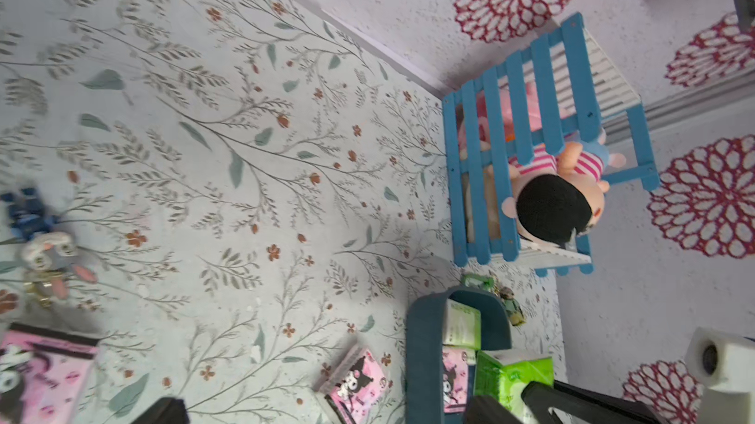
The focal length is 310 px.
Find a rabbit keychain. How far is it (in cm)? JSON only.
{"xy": [48, 252], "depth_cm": 22.6}
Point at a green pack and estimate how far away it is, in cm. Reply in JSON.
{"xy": [508, 369], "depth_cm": 23.1}
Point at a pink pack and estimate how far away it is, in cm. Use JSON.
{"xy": [21, 409], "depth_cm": 19.9}
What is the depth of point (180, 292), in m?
0.284
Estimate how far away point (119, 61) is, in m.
0.288
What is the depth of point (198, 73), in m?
0.330
